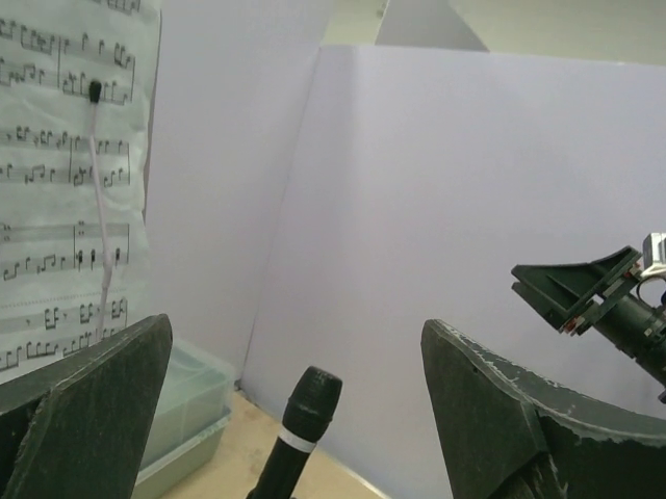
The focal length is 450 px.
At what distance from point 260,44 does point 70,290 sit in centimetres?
82.3

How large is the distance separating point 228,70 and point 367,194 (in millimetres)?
397

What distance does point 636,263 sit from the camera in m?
0.502

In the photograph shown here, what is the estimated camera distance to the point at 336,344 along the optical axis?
3.523ft

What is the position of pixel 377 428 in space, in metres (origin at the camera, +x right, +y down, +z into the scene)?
(0.099, 0.405, 1.014)

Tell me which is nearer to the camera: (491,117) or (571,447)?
(571,447)

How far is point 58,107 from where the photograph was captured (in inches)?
9.52

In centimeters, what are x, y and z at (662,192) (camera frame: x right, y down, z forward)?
(52.3, -9.0, 72.5)

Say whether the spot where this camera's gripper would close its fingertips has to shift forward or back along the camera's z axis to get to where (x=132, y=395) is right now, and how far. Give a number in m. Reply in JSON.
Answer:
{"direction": "back", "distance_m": 0.034}

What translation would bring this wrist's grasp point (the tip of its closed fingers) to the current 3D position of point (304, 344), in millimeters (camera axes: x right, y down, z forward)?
(-61, 214, 981)

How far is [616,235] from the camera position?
758 mm

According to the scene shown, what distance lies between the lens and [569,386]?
0.799 metres

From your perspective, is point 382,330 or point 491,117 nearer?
point 491,117

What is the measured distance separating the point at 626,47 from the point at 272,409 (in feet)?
7.097

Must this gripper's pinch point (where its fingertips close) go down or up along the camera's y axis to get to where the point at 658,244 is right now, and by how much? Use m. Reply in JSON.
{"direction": "up", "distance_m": 0.030}

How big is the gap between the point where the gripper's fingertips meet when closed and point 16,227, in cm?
18.7

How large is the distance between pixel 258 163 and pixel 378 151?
28.1 centimetres

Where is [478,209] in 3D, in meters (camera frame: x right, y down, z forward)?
(0.283, -0.078, 0.888)

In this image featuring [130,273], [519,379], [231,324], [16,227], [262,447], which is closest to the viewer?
[519,379]

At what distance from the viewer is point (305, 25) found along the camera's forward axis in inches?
40.92

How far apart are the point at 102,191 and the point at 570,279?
1.573ft

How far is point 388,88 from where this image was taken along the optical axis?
0.994 meters

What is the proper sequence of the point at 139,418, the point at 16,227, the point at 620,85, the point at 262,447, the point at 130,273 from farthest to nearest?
the point at 262,447 → the point at 620,85 → the point at 130,273 → the point at 16,227 → the point at 139,418

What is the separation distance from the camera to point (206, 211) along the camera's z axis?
38.13 inches

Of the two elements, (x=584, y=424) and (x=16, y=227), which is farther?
(x=16, y=227)

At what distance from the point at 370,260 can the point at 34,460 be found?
958mm

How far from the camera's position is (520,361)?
84.5 centimetres
